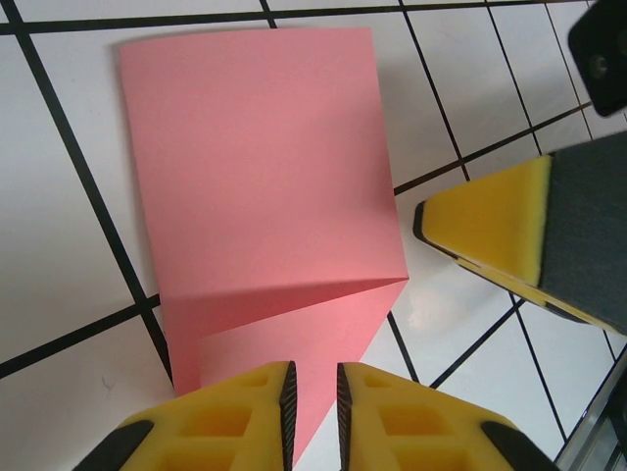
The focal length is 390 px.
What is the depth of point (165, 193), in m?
0.142
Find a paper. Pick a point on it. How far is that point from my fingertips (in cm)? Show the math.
Where the fingertips would meet: pixel (317, 379), depth ≈ 9.4 cm
Paper: pixel (258, 134), depth ≈ 16.5 cm
Forward = object depth - fingertip depth = 16.5 - 9.4 = 7.1 cm
Right of the fingertips ≈ -2.4 cm
Down from the fingertips ≈ -7.8 cm
Distance = √(forward² + right² + down²) = √(7.1² + (-2.4)² + (-7.8)²) = 10.8 cm
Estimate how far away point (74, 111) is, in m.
0.131
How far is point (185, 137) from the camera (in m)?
0.149
